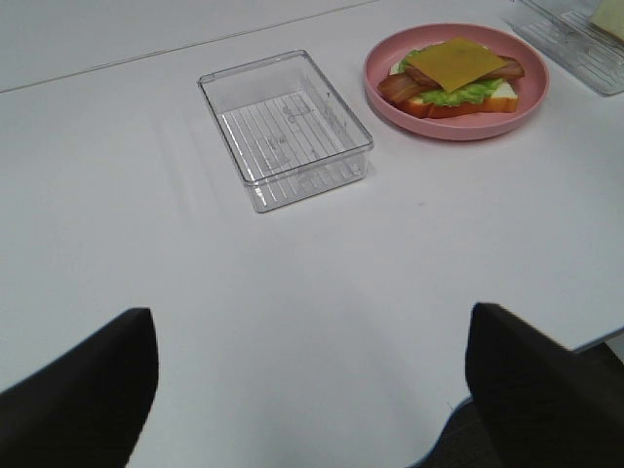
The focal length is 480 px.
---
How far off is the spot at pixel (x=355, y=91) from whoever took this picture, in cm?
around 59.6 cm
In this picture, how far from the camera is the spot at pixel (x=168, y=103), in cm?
around 59.8 cm
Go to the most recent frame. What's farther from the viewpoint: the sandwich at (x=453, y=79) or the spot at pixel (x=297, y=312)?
the sandwich at (x=453, y=79)
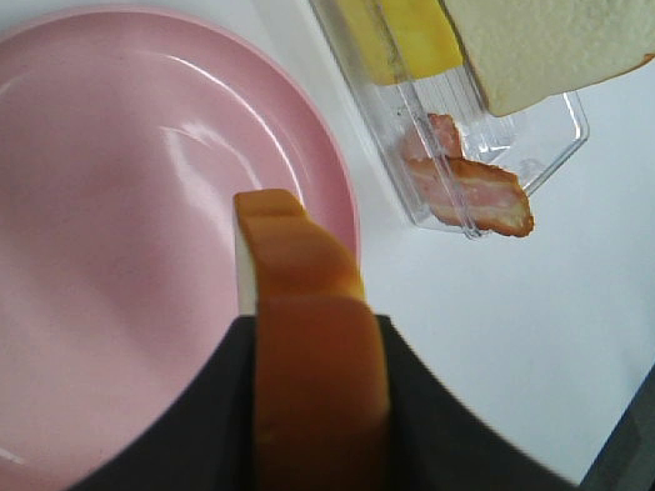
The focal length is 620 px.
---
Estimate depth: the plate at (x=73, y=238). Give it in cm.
around 25.8 cm
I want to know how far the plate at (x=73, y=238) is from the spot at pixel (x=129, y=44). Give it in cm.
around 8.7 cm
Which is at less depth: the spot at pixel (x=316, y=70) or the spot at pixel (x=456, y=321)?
the spot at pixel (x=316, y=70)
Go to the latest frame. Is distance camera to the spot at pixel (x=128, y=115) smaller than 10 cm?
no
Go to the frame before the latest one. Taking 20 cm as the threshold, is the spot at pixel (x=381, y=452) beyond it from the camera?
yes
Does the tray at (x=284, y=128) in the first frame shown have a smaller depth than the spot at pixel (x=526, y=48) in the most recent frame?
no
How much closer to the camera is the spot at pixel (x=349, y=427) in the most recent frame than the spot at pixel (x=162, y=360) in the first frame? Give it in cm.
29.6 cm
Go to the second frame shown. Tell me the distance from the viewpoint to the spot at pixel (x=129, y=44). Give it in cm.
around 26.0 cm
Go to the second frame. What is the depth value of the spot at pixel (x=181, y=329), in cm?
around 28.7 cm
